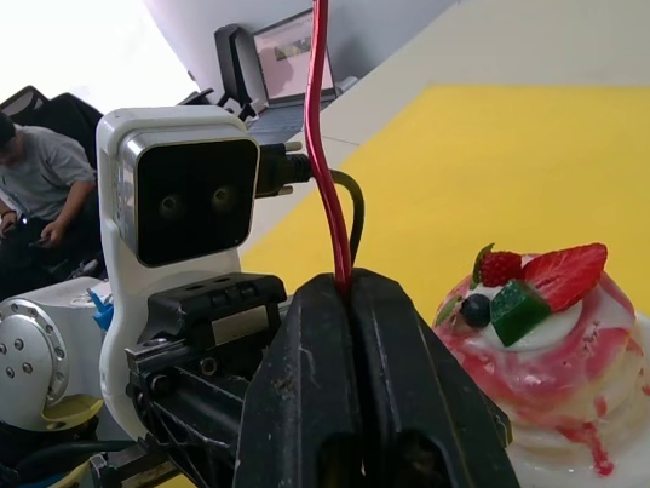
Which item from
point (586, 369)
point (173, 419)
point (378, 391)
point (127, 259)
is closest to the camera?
point (378, 391)

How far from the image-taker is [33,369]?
213mm

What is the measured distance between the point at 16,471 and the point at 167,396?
17.7cm

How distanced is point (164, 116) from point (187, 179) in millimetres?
20

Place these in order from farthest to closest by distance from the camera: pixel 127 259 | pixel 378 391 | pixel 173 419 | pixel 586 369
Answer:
pixel 586 369 → pixel 127 259 → pixel 173 419 → pixel 378 391

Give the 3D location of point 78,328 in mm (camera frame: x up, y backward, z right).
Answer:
(-38, -205, -110)

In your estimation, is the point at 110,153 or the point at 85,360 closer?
the point at 110,153

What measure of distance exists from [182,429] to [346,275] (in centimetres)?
5.9

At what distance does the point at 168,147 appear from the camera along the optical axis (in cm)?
13.1

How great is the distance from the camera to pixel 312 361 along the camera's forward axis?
0.216 feet

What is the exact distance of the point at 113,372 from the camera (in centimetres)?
14.7

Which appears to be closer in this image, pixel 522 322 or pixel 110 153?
pixel 110 153

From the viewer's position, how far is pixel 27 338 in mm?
211

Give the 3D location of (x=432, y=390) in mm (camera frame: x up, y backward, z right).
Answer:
(-19, -64, 14)

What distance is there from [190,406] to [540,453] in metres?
0.17

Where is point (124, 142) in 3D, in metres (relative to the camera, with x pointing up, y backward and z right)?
(0.029, -0.131, -0.057)

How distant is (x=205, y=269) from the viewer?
6.38 inches

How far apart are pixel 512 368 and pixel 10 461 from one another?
0.25 m

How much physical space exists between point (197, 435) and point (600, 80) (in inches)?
19.42

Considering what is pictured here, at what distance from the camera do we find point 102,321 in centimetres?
17.6

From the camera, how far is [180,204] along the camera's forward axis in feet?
0.47

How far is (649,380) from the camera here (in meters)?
0.21

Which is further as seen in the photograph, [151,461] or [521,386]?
[521,386]
